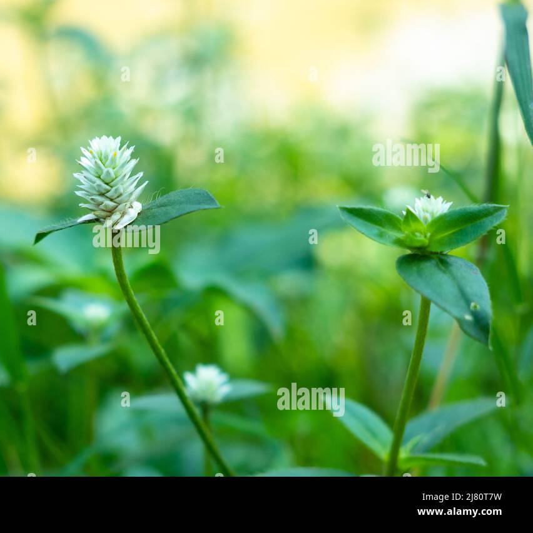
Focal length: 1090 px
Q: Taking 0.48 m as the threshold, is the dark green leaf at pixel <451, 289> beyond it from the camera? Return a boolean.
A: False
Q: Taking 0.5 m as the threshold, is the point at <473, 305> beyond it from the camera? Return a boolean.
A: False
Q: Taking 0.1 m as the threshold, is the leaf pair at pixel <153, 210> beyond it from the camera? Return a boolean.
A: True
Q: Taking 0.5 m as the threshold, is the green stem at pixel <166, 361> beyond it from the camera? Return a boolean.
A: False
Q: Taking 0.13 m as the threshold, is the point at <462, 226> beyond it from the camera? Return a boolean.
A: True
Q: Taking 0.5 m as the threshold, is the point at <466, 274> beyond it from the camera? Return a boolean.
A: False
